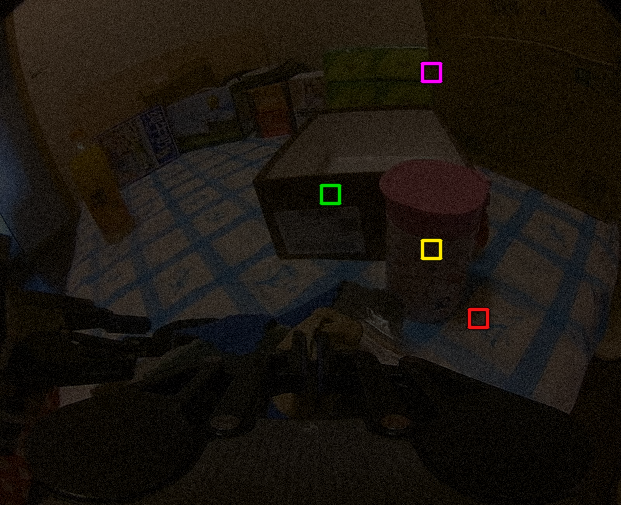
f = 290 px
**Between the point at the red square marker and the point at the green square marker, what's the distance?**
approx. 0.206 metres

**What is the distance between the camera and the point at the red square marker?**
approx. 0.263 metres

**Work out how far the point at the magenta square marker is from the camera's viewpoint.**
approx. 0.452 metres

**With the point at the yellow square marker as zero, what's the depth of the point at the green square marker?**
approx. 0.088 metres

